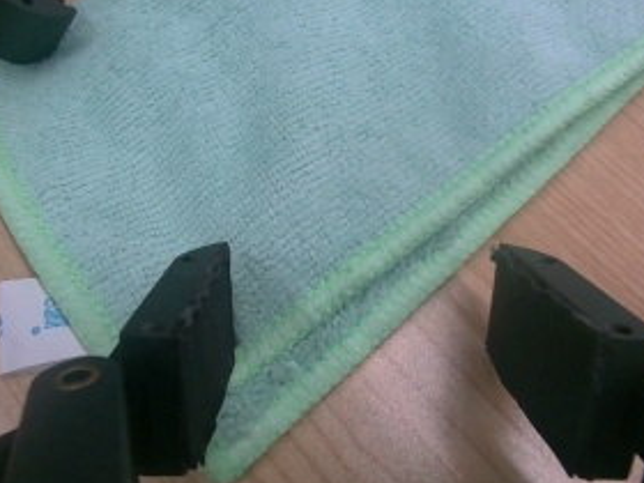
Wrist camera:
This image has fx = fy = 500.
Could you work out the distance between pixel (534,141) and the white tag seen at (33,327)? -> 122 mm
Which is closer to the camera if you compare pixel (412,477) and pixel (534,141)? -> pixel (412,477)
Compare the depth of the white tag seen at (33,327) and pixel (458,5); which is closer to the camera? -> the white tag seen at (33,327)
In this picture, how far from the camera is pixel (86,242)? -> 111 mm
